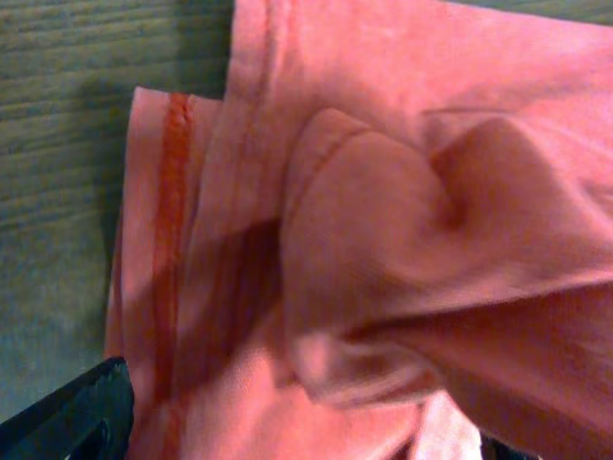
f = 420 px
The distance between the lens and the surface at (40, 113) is 4.2 in.
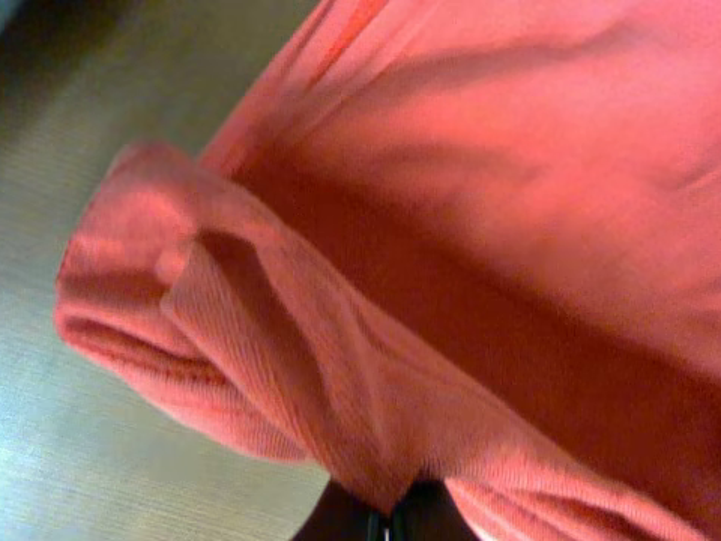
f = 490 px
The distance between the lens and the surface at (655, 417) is 7.4 in.
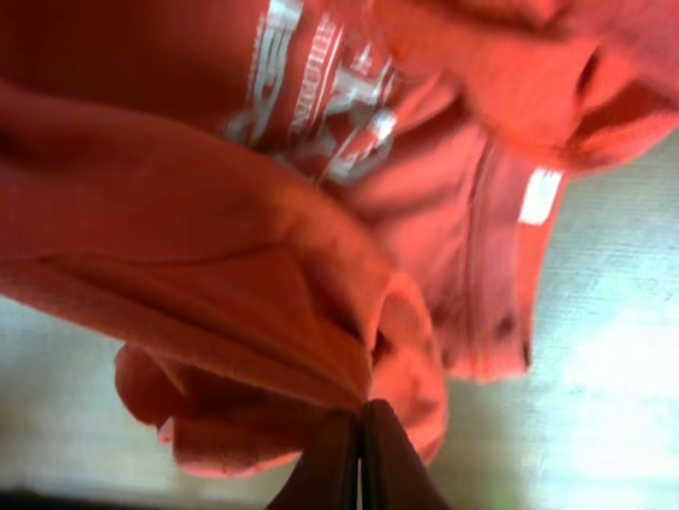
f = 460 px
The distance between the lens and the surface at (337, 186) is 8.1 in.
